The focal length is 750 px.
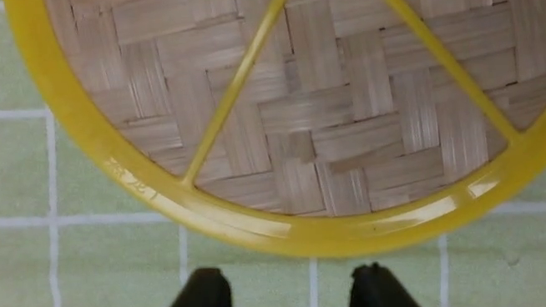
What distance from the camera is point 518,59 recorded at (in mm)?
245

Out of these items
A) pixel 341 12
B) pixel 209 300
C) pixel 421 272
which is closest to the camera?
pixel 209 300

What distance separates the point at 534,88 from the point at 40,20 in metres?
0.166

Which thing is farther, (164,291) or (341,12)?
(164,291)

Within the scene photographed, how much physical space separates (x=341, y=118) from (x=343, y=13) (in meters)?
0.034

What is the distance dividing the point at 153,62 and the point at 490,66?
110mm

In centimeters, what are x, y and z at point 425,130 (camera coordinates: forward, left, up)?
(24.7, -5.0, 0.8)

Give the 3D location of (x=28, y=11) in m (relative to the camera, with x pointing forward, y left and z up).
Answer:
(0.254, 0.082, 0.048)

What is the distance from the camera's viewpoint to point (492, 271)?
0.896 ft

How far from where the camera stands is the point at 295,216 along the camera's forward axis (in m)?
0.256

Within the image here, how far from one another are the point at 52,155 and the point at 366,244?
0.386ft

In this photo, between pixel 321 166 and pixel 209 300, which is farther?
pixel 321 166

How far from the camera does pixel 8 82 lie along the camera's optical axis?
274 mm

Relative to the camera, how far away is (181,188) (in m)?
0.257

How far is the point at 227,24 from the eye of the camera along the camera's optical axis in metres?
0.240

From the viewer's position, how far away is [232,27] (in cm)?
24.0

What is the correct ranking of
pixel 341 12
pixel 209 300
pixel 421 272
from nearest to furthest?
pixel 209 300
pixel 341 12
pixel 421 272

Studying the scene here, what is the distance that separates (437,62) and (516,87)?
28 mm

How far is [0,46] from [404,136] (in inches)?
5.83

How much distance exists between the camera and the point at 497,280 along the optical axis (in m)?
0.273

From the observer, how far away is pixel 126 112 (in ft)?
0.832

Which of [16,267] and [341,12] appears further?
[16,267]

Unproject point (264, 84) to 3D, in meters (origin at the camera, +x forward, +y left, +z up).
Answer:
(0.243, 0.003, 0.022)
